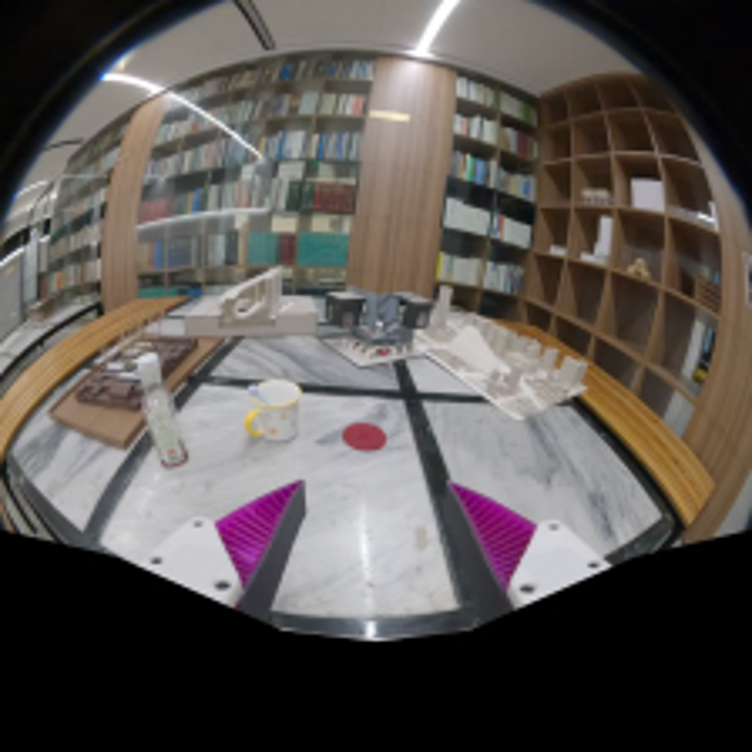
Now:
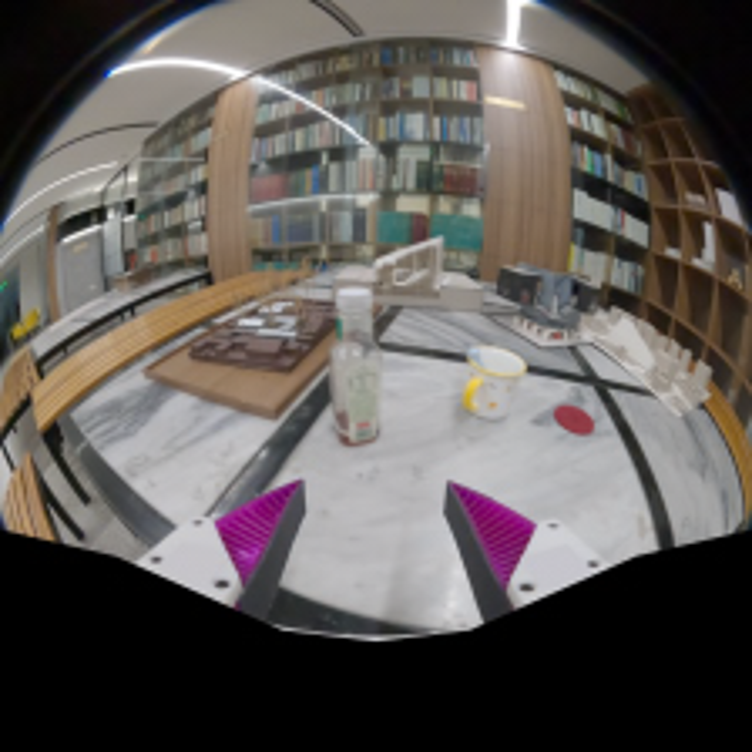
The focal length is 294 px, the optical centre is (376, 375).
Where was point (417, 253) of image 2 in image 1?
[258, 285]
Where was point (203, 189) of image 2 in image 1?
[102, 213]
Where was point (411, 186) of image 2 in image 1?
[282, 206]
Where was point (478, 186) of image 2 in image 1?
[348, 202]
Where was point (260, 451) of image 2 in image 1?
[116, 474]
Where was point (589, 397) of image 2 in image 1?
[393, 413]
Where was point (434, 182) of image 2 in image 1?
[303, 202]
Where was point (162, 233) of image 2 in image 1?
[67, 258]
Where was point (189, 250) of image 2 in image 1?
[86, 276]
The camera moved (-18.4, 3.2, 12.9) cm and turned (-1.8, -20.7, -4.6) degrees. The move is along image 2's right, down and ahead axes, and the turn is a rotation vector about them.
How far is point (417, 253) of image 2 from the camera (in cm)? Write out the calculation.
Match in image 1: (258, 285)
Lens distortion: too large to triangulate
Estimated depth ≈ 101.4 cm
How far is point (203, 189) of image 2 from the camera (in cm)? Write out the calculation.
Match in image 1: (102, 213)
Lens distortion: too large to triangulate
Estimated depth ≈ 245.8 cm
